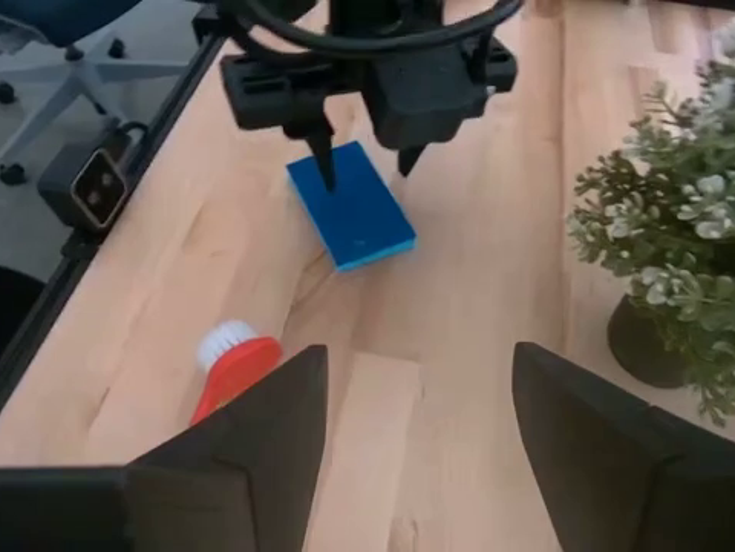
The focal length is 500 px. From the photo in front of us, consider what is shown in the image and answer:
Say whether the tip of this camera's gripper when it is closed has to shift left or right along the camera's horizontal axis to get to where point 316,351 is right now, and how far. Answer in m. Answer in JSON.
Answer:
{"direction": "left", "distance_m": 0.023}

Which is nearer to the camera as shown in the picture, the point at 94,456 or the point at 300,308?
the point at 94,456

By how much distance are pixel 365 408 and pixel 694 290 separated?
0.190 metres

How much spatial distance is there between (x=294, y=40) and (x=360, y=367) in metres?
0.191

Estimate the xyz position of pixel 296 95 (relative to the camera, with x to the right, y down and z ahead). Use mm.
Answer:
(-39, -99, 275)

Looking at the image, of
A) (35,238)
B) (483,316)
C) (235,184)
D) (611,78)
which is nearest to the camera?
(483,316)

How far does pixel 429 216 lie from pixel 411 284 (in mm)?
63

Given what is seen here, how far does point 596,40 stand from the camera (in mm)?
511

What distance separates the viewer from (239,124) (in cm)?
27.2

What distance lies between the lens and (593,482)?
7.3 cm

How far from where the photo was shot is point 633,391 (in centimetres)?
31.3

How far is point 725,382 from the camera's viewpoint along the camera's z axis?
18.4cm

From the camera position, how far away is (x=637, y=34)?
520 mm

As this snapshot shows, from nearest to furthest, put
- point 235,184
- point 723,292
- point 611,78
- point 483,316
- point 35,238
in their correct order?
point 723,292
point 483,316
point 235,184
point 611,78
point 35,238

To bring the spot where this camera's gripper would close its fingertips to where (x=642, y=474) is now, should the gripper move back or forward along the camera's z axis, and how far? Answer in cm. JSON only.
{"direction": "back", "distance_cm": 4.7}

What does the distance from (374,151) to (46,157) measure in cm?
146.1

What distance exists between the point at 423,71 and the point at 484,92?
1.28 inches

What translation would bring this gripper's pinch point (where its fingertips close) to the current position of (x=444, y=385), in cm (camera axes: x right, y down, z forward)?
(3.6, 5.0, 20.3)

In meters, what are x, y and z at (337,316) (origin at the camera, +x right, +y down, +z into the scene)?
(-0.020, 0.027, 0.336)

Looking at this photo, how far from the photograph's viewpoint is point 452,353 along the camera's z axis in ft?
1.063

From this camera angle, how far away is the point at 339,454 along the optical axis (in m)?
0.289

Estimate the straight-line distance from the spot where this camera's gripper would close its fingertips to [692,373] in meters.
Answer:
0.151

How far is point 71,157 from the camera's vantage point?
33.8 centimetres

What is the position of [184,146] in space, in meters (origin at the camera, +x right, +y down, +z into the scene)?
(-0.152, -0.108, 0.416)

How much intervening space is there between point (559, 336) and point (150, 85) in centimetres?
167.3

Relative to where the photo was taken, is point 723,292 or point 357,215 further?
point 357,215

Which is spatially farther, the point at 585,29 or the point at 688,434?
the point at 585,29
